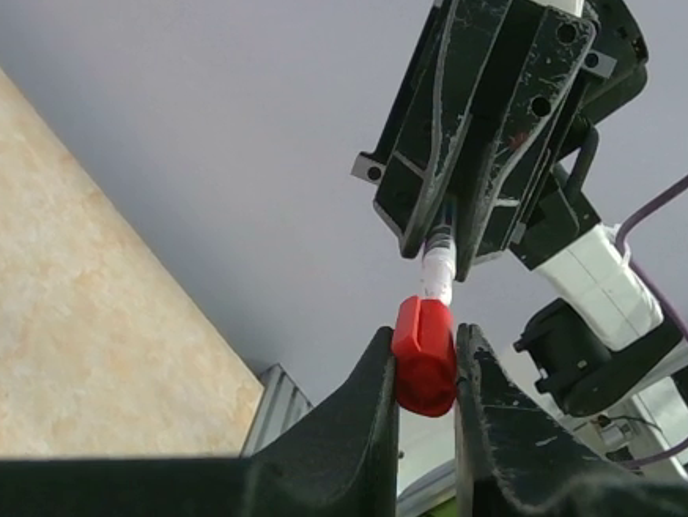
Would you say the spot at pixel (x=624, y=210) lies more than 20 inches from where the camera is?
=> yes
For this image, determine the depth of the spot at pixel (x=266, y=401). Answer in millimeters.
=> 904 millimeters
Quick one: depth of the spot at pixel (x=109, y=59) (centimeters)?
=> 86.4 centimeters
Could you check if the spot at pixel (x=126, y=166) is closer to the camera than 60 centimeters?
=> no
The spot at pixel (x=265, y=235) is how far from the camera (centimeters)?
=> 92.8 centimeters
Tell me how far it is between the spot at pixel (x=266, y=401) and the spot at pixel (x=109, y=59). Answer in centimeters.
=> 46.7 centimeters
